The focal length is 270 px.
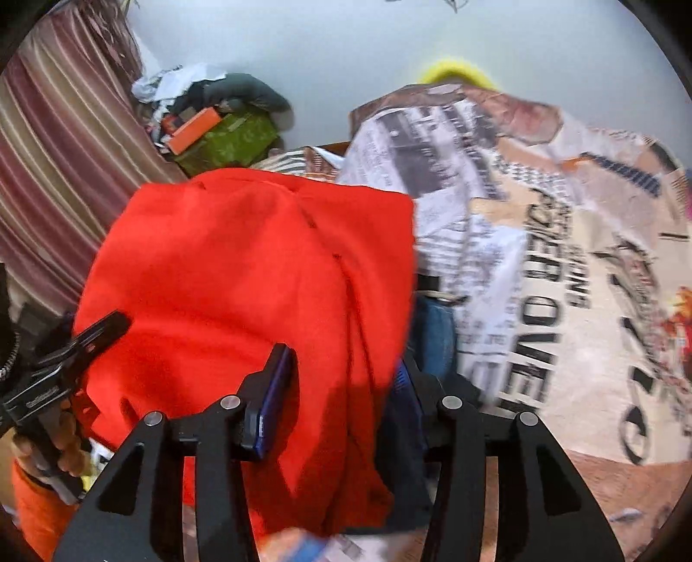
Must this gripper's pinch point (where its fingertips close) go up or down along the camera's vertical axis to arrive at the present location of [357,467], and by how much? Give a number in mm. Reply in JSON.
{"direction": "down", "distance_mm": 34}

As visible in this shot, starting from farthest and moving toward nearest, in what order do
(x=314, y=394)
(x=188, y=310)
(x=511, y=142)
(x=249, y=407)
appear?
(x=511, y=142), (x=188, y=310), (x=314, y=394), (x=249, y=407)

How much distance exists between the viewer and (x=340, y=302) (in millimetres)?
120

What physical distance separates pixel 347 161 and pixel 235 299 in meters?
0.328

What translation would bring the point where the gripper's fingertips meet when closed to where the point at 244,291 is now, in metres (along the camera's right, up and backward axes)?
(-0.049, 0.034, -0.003)

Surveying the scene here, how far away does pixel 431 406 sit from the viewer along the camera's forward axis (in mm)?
76

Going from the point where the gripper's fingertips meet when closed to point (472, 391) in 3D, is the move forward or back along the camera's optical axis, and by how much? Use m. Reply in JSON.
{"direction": "forward", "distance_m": 0.060}

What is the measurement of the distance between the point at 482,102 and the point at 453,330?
0.406 metres

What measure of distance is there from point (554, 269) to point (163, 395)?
12.15 inches

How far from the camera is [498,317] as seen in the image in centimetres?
21.3

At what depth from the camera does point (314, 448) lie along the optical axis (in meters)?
0.083

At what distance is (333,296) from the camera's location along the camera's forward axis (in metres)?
0.121

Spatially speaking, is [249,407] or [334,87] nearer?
[249,407]

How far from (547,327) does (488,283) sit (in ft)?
0.266

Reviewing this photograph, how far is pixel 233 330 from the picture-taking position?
0.128m

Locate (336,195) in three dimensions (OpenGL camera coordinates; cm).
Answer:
(-0.1, 6.6, -18.7)

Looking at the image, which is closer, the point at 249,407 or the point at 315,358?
the point at 249,407

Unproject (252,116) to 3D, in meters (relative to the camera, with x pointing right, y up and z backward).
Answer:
(-0.449, 0.895, -1.146)

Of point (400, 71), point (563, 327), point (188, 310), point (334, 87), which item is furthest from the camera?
point (334, 87)

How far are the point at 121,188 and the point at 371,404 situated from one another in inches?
66.14

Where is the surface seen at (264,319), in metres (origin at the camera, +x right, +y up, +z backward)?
(-0.035, -0.016, -0.125)

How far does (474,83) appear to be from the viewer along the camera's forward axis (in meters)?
0.735

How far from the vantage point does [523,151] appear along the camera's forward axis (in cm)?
29.8

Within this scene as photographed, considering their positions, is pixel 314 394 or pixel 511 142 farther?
pixel 511 142

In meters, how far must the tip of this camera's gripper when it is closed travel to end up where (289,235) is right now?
0.073

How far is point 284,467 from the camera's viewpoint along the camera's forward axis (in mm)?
80

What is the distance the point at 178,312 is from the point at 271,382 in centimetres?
8.4
